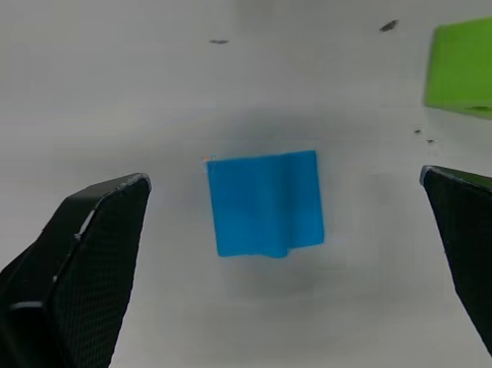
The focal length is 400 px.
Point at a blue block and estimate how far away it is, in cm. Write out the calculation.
Pixel: (265, 197)
Edge pixels: (213, 212), (320, 201)
Span in the image = sqrt((320 - 213)^2 + (212 - 201)^2) = 108 px
Real span: about 3.2 cm
Depth = focal length * real span / span in the image = 400 * 3.2 / 108 = 11.9 cm
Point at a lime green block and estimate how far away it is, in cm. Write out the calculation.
Pixel: (480, 59)
Edge pixels: (470, 114), (488, 18)
Span in the image = sqrt((488 - 470)^2 + (114 - 18)^2) = 98 px
Real span: about 3.2 cm
Depth = focal length * real span / span in the image = 400 * 3.2 / 98 = 13.1 cm
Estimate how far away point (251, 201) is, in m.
0.115
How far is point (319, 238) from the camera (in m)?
0.119
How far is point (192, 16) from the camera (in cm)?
13.4
